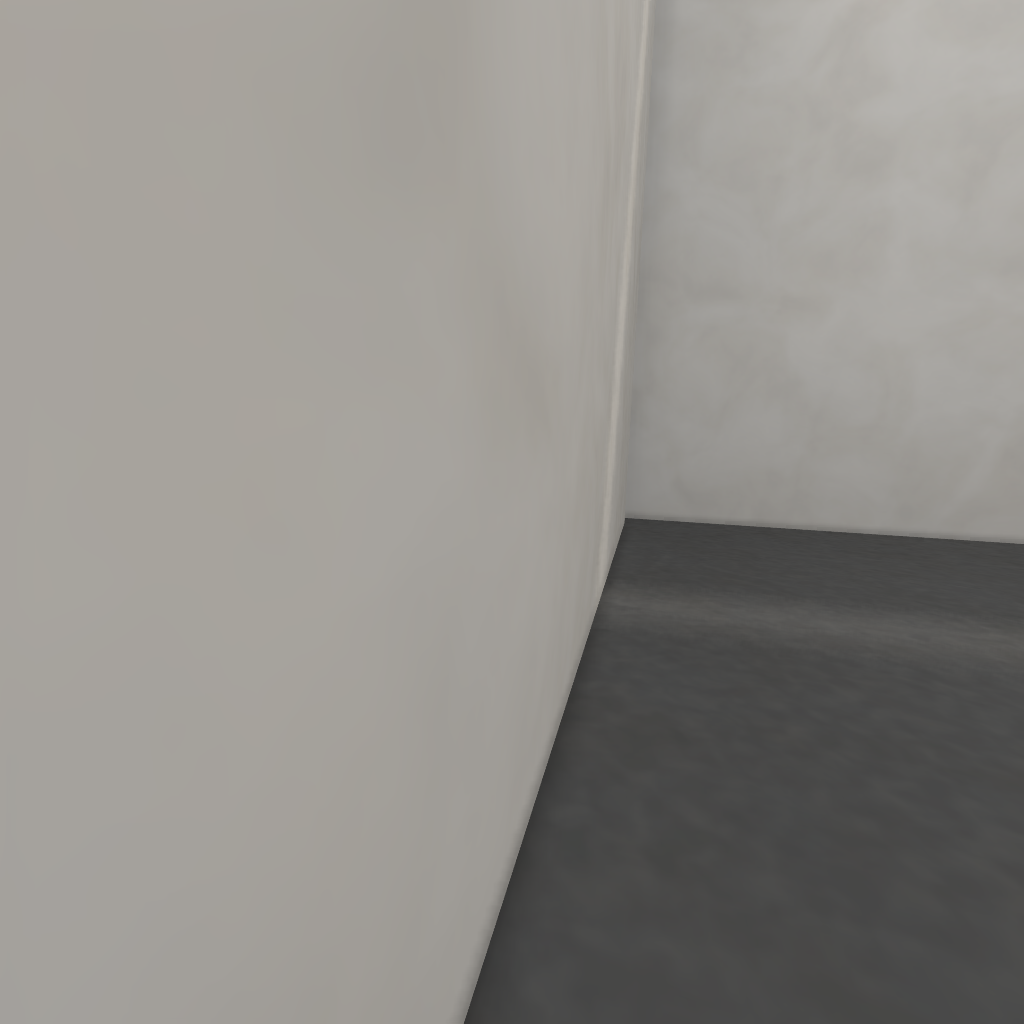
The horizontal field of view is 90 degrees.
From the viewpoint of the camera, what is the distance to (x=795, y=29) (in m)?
2.31

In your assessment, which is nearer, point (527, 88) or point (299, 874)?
point (299, 874)

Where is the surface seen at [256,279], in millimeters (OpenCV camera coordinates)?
(-66, -60, 132)

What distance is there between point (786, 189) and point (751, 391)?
0.93 metres

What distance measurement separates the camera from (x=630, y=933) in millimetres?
429

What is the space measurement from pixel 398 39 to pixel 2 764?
24.8 cm

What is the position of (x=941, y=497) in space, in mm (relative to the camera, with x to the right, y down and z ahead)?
(2022, -68, 2396)

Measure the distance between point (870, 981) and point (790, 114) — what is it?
122.74 inches

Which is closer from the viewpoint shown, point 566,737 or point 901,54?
point 566,737

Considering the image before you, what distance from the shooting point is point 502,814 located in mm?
433

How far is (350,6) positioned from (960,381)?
3.04 m

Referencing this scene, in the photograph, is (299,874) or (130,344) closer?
(130,344)

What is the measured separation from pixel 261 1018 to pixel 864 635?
4.295 ft

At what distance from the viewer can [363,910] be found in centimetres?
20.8

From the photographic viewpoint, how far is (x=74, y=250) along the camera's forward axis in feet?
0.30

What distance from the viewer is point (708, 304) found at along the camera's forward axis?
2547mm

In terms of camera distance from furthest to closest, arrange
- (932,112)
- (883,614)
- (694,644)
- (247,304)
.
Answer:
1. (932,112)
2. (883,614)
3. (694,644)
4. (247,304)

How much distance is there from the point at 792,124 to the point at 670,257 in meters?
0.75

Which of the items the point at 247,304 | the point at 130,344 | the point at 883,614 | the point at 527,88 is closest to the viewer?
the point at 130,344

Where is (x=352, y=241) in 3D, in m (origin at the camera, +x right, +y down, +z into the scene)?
(-0.054, -0.091, 0.171)

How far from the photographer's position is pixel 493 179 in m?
0.31

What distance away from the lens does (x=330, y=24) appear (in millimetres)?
153

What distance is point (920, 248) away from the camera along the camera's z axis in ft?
7.53
